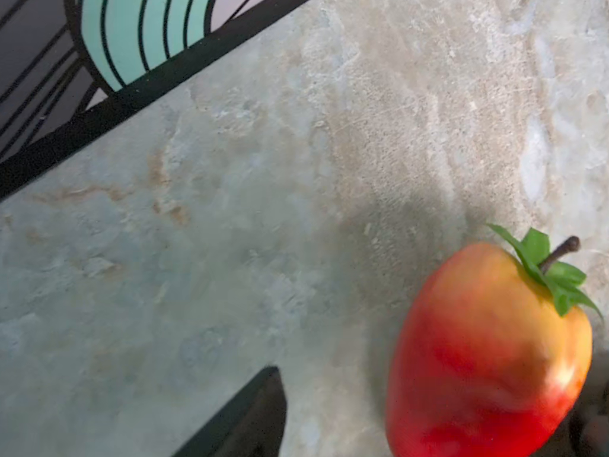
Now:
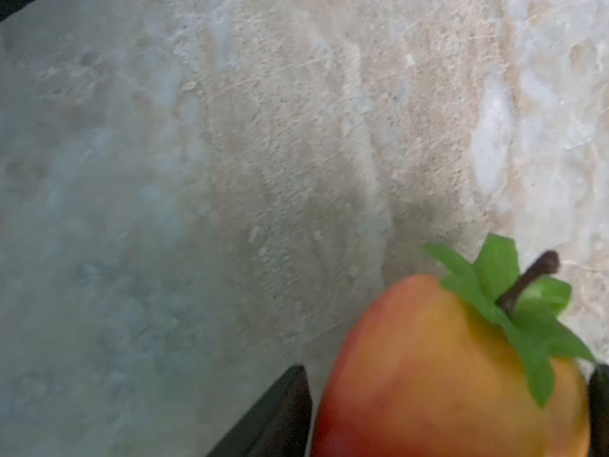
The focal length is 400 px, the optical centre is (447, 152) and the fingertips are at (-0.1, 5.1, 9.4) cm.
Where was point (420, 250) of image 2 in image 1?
[483, 228]
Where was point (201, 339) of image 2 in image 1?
[333, 304]
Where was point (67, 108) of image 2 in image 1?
[234, 139]
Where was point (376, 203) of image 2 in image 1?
[454, 207]
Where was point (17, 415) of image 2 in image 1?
[202, 359]
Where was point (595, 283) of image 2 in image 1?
out of view
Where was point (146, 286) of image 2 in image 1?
[293, 266]
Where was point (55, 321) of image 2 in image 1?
[228, 290]
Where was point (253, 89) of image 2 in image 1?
[364, 126]
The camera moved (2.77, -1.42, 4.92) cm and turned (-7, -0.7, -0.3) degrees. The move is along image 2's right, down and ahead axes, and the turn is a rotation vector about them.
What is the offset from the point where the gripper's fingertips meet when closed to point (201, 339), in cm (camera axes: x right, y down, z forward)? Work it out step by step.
Same point in image 1: (333, 304)
Lens distortion: small
With the camera's turn undone = (333, 304) rotated by (7, 0.7, 0.3) degrees = (342, 249)
Disparity in x = 342 − 201 = 141 px
Pixels from centre = 342 − 447 = -105 px
Depth = (focal length × move right − pixels from centre × move ahead) ÷ disparity = (400 × 2.77 − (-105) × 4.92) ÷ 141 = (1108 − (-516.6)) ÷ 141 = 1624.6 ÷ 141 = 11.5 cm
Right of the camera ≈ -7.0 cm
Down from the camera ≈ 5.0 cm
From the fingertips = (right, down, depth) − fingertips = (-7.0, 5.0, 11.5) − (-0.1, 5.1, 9.4) = (-6.9, -0.1, 2.1) cm
Is that point where the fingertips would close? no
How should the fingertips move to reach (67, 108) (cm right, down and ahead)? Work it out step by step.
Same point in image 1: (234, 139)
Lens distortion: small
With the camera's turn undone = (234, 139) rotated by (7, 0.7, 0.3) degrees = (238, 89)
Disparity in x = 238 − 67 = 171 px
Pixels from centre = 238 − 447 = -209 px
Depth = (focal length × move right − pixels from centre × move ahead) ÷ disparity = (400 × 2.77 − (-209) × 4.92) ÷ 171 = (1108 − (-1028.28)) ÷ 171 = 2136.28 ÷ 171 = 12.5 cm
Right of the camera = (x − centre x) × depth ÷ focal length = (67 − 447) × 12.5 ÷ 400 = -11.9 cm
Down from the camera = (y − centre y) × depth ÷ focal length = (108 − 152) × 12.5 ÷ 400 = -1.4 cm
From the fingertips = (right, down, depth) − fingertips = (-11.9, -1.4, 12.5) − (-0.1, 5.1, 9.4) = (-11.8, -6.5, 3.1) cm
Is that point where the fingertips would close? no
